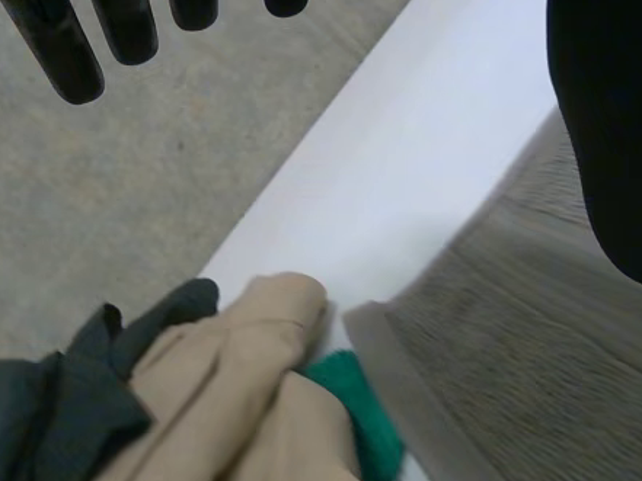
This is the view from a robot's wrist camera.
Q: What distance separates the spot at pixel x=402, y=183 from the beige garment at x=229, y=427 in inches?
A: 7.9
Q: Verify: the green cloth at x=361, y=420 has smaller depth from the camera than the spot at pixel x=456, y=85.
A: yep
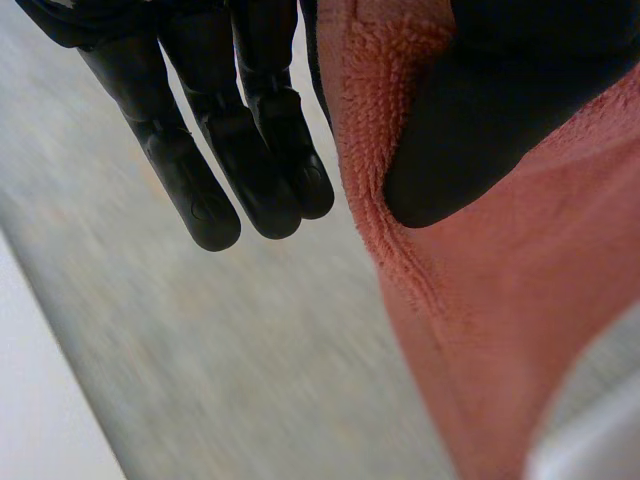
Q: What distance separates the spot at pixel x=65, y=253 from the spot at pixel x=400, y=394 in inches?
A: 19.7
